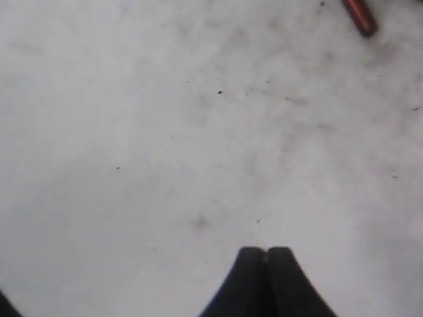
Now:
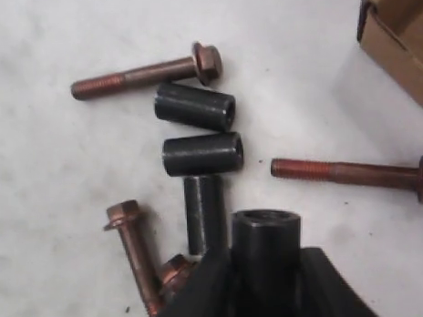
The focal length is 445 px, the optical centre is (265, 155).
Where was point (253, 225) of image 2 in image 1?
out of view
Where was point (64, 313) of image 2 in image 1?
[265, 26]
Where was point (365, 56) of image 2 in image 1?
out of view
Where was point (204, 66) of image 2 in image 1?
out of view
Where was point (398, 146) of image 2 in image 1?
out of view
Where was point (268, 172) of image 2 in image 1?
out of view
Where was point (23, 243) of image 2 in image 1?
out of view
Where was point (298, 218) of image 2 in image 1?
out of view
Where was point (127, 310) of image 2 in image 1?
[319, 7]
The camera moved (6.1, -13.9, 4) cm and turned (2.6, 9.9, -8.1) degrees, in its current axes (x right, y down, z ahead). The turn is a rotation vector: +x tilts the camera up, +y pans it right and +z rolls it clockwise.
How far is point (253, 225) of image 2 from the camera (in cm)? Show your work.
In image 1: out of view, so can't triangulate
Depth: about 10.5 cm
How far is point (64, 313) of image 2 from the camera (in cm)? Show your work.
In image 1: (265, 26)
Lens distortion: small
With the camera's turn undone = (265, 26) rotated by (-2.6, -9.9, 8.1) degrees = (205, 42)
Parallax in y = 42 - 313 = -271 px
Pixels from centre = 42 - 155 = -113 px
Depth = (focal length * move down - pixels from centre * move ahead) / parallax = (445 * (-13.9) - (-113) * 4) / (-271) = (-6185.5 - (-452)) / (-271) = -5733.5 / (-271) = 21.2 cm
